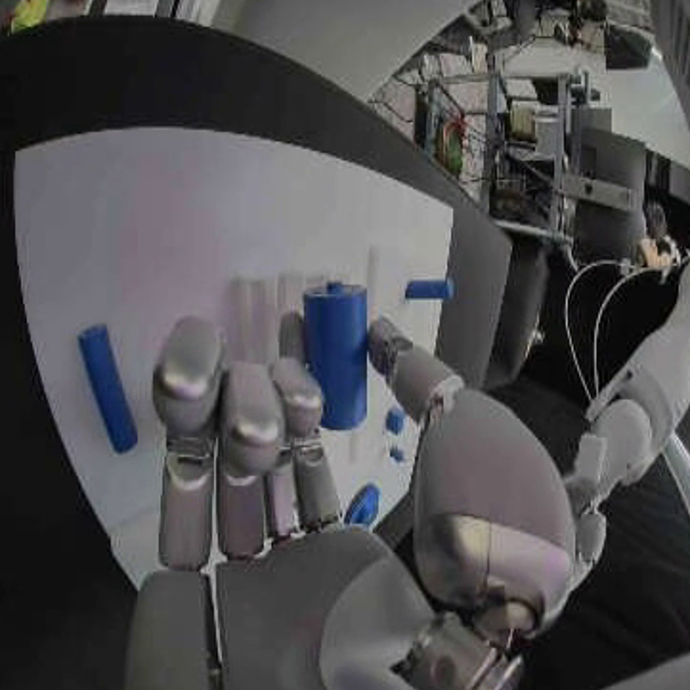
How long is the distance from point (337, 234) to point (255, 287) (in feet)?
0.228

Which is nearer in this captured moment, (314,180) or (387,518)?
(314,180)

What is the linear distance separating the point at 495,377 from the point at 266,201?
4.863ft

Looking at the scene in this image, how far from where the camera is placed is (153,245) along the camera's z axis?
0.103m

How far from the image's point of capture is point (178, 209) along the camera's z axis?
0.107 metres

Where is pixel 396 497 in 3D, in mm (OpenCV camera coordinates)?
(88, 206, 396)

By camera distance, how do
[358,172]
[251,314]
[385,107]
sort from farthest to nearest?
[385,107] > [358,172] > [251,314]

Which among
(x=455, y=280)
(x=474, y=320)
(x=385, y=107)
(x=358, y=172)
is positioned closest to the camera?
(x=358, y=172)

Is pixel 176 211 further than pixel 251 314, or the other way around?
pixel 251 314

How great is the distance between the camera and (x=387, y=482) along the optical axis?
0.347 metres

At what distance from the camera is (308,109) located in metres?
0.146

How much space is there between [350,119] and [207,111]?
4.17 inches

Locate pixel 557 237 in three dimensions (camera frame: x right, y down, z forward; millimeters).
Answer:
(956, -416, 903)

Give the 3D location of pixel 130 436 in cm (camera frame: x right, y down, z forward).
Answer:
(-10.6, 3.3, 9.7)

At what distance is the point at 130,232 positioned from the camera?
0.093 metres

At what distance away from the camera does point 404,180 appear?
0.227m

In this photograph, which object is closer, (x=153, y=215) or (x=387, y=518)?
(x=153, y=215)

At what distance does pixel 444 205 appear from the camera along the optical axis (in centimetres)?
28.3

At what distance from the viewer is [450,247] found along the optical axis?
32.0cm

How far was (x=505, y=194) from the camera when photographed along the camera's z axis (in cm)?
110.4

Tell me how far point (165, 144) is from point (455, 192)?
324 mm

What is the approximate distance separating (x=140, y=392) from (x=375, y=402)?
0.212 meters

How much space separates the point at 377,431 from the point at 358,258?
0.160 meters
